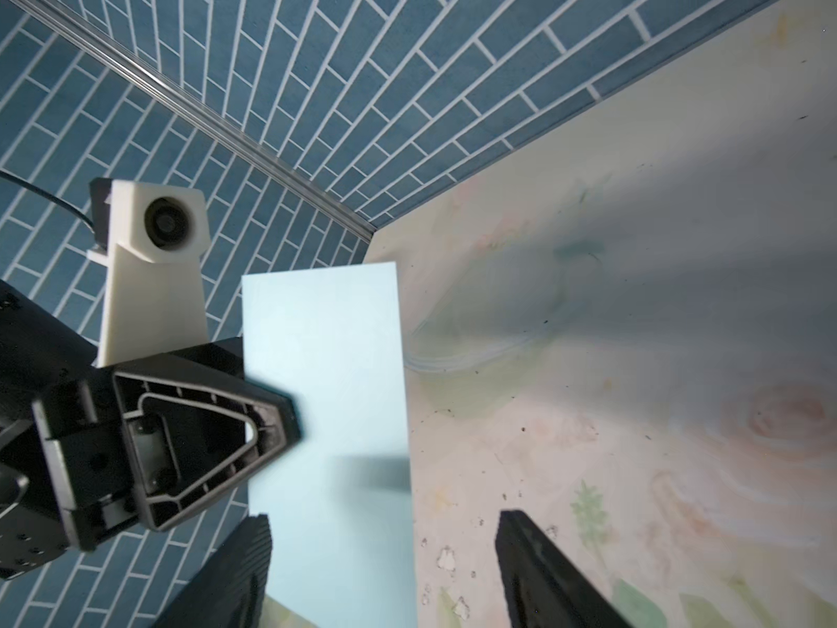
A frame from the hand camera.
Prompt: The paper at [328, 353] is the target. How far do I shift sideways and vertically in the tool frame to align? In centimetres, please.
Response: 1.6 centimetres left; 2.7 centimetres up

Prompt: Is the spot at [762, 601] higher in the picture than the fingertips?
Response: no

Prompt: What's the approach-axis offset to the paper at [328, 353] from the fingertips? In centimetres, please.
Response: around 3.9 centimetres

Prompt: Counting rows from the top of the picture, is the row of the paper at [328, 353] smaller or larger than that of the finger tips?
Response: smaller

